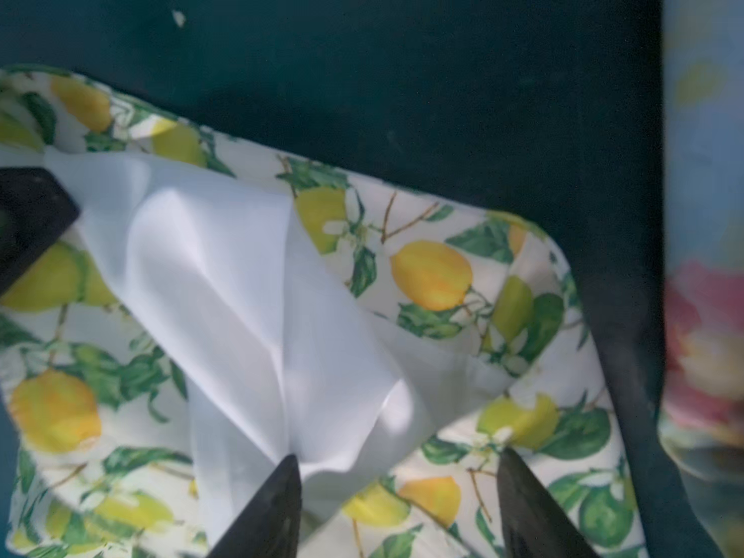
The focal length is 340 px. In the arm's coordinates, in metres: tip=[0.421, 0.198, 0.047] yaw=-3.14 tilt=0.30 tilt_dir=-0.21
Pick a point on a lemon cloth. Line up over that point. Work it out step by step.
Lemon cloth: at (431, 338)
Going straight down, the gripper lands at: (400, 453)
Error right in the image ≈ 0.005 m
Error up in the image ≈ 0.031 m
Image right, in the arm's axes = (cos(yaw), sin(yaw)) = (cos(-3.14), sin(-3.14)) = (-1.000, -0.002)
Image up, in the arm's axes = (-sin(yaw), cos(yaw)) = (0.002, -1.000)
Move = error right × image right + error up × image up = 0.005 × (-1.000, -0.002) + 0.031 × (0.002, -1.000) = (-0.005, -0.031) m
Target = tip + move = (0.421, 0.198) + (-0.005, -0.031) = (0.416, 0.167) m
Distance to move = √((-0.005)² + (-0.031)²) = 0.031 m
Lined up before the move (within 0.02 m)? 0.031 ≥ 0.02, so no
